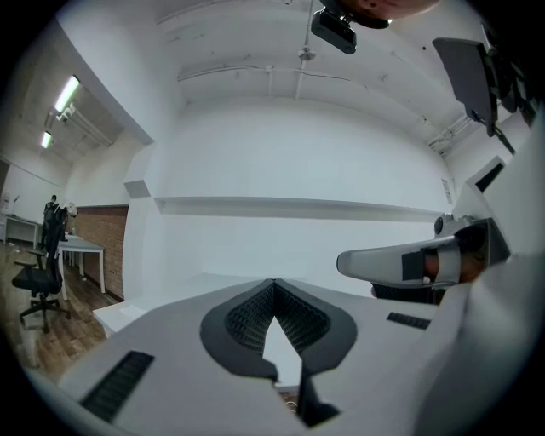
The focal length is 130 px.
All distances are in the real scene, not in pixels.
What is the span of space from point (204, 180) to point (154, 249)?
580 mm

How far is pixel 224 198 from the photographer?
0.683m

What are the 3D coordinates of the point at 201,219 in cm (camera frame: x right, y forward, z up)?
(-43.1, 72.4, -1.3)

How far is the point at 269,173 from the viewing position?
655 mm

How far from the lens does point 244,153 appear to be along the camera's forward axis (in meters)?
0.674

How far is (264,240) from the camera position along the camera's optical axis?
0.684 metres

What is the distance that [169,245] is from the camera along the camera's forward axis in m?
0.700

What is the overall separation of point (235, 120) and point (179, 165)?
0.469m

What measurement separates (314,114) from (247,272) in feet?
3.522

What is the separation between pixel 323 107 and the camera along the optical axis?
0.705 m

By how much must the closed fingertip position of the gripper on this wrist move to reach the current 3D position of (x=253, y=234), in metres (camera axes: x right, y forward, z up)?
(-0.111, 0.582, -0.042)

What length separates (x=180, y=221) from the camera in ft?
2.374

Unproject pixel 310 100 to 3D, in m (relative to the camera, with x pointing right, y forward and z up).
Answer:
(0.273, 0.714, 0.836)

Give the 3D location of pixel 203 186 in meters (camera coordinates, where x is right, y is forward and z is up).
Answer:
(-0.390, 0.663, 0.176)

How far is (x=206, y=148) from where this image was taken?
0.691 m

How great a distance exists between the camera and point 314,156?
25.94 inches

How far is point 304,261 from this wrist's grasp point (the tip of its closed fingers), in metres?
0.600

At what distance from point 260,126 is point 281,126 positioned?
131mm

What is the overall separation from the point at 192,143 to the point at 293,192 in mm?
730

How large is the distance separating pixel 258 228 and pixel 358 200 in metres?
0.580

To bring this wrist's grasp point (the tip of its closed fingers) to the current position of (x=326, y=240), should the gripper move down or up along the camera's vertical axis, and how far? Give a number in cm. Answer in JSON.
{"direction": "down", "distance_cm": 7.4}

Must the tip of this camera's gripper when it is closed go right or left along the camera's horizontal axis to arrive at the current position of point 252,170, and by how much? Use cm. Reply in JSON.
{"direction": "left", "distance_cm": 11.4}
